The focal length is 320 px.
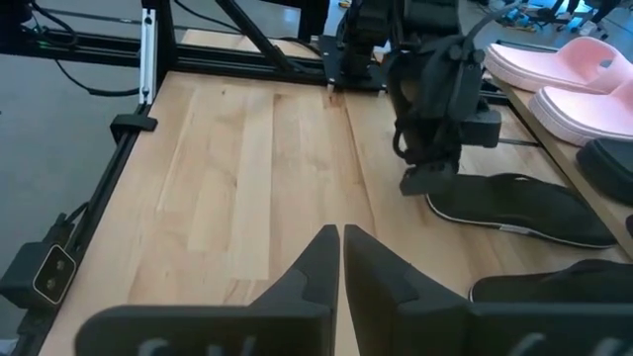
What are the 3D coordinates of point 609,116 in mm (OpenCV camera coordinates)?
(342, -73, 368)

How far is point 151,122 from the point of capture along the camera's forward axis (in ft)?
1.609

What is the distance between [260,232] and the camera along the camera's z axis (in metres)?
0.391

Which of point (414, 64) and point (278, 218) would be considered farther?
point (278, 218)

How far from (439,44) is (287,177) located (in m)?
0.255

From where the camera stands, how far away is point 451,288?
380mm

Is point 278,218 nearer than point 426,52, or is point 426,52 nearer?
point 426,52

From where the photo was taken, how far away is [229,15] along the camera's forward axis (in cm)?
55.4

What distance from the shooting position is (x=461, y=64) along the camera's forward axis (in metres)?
0.304

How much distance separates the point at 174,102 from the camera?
54.0 cm

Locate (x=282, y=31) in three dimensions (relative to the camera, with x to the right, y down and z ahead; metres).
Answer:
(-0.078, -0.360, 0.781)

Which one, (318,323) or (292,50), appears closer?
(318,323)

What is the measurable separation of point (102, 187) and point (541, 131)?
1.789ft

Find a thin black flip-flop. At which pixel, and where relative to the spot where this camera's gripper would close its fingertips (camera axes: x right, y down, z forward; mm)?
[523,210], offset (297, 27, 360)

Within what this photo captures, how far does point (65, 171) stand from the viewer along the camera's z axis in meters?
0.414

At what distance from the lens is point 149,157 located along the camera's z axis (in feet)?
1.469

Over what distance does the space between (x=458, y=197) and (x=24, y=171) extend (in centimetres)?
59.1

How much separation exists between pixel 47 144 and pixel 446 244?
561 mm
